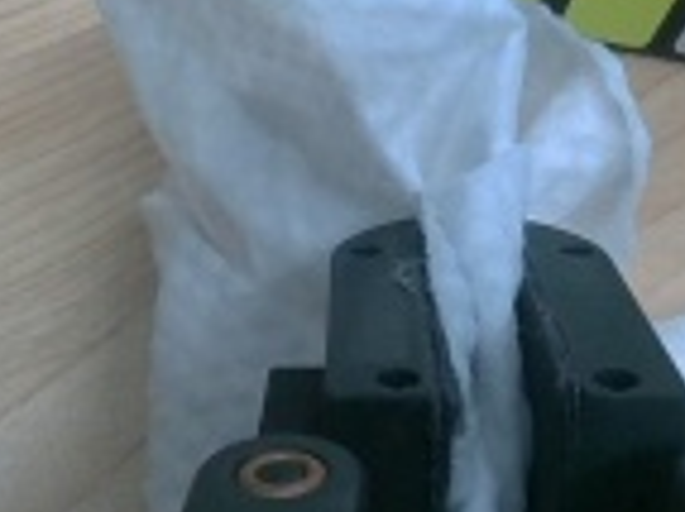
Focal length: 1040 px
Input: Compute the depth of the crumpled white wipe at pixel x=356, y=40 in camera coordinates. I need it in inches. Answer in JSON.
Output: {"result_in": 3.7}
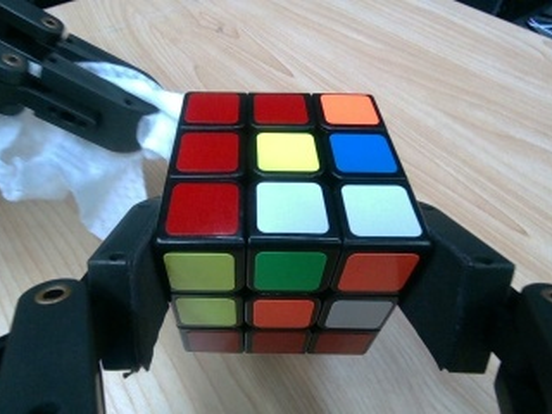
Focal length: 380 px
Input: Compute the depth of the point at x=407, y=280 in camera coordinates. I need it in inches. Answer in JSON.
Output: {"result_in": 3.1}
